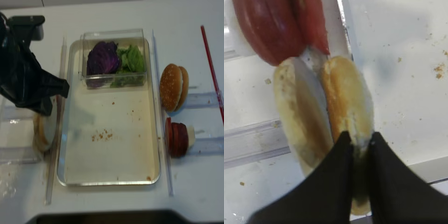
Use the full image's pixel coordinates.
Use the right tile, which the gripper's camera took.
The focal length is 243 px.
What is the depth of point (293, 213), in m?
0.06
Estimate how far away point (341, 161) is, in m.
0.09
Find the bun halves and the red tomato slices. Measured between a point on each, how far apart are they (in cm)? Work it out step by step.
Bun halves: pixel (347, 98), depth ≈ 10.7 cm
Red tomato slices: pixel (274, 20), depth ≈ 16.6 cm
Offset in the image plane ≈ 7.3 cm
Depth offset = 16.6 - 10.7 = 5.9 cm
Distance = √(offset in the image plane² + depth offset²) = √(7.3² + 5.9²) = 9.4 cm
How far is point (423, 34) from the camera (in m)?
0.23
